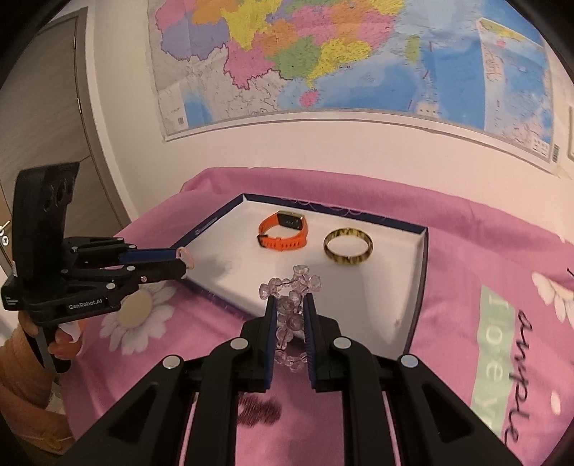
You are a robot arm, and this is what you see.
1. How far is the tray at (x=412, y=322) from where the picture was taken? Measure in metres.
0.154 metres
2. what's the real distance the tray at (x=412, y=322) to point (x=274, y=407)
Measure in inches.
5.1 inches
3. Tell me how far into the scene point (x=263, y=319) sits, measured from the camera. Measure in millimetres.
98 millimetres
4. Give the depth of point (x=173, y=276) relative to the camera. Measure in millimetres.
165 millimetres
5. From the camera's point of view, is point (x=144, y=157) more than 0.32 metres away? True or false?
true
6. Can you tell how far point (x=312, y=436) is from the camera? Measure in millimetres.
116 millimetres
